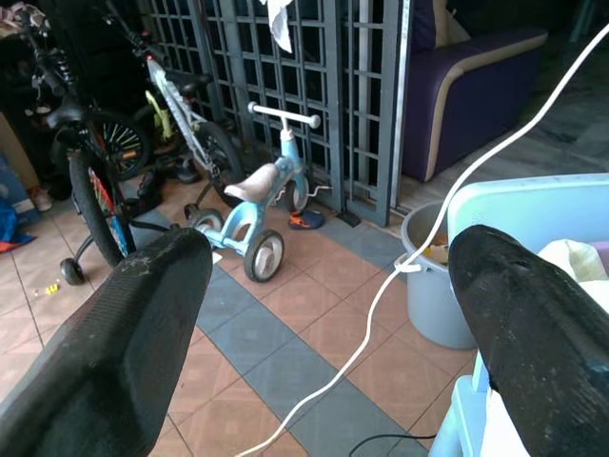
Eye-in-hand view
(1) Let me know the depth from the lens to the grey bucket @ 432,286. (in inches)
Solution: 36.2
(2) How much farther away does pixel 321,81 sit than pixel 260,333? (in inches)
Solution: 9.8
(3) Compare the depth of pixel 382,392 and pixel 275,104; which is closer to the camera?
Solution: pixel 382,392
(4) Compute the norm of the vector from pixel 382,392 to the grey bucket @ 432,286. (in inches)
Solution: 11.3
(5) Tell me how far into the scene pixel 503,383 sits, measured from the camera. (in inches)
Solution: 3.1
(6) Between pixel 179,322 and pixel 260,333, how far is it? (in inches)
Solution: 42.1
